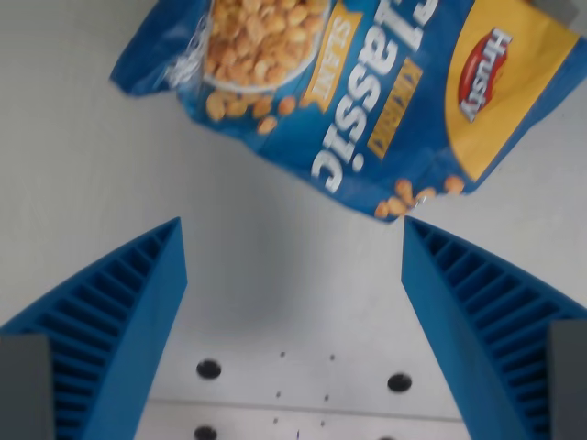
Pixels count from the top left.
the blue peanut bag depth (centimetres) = 30.8
